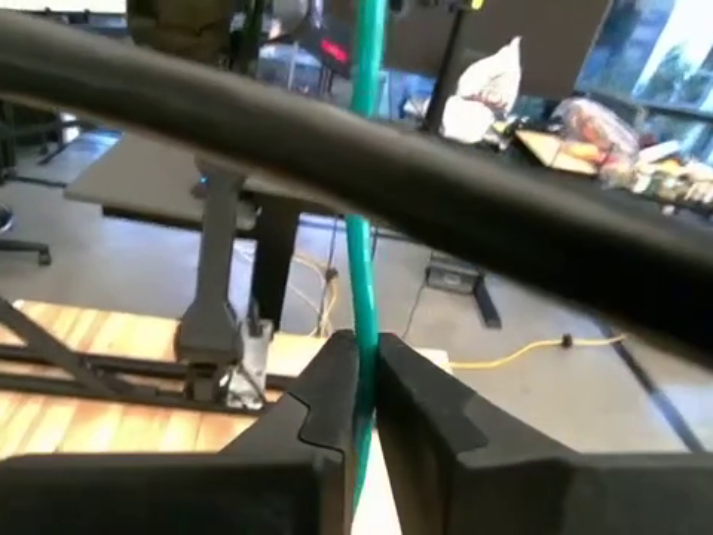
The picture puts the surface at <2, 341> at a depth of 68.5 cm.
Measured in 3D, the distance from the surface at <2, 341> to the surface at <434, 97> is 112.7 cm.
The distance between the lens and the surface at <311, 391> is 7.4 cm.
Between the surface at <548, 397> and the surface at <49, 140>, the more distant from the lens is the surface at <49, 140>.
The surface at <425, 396> lies at roughly 7.4 cm from the camera.
The distance between the lens and the surface at <233, 180> is 56.4 cm.
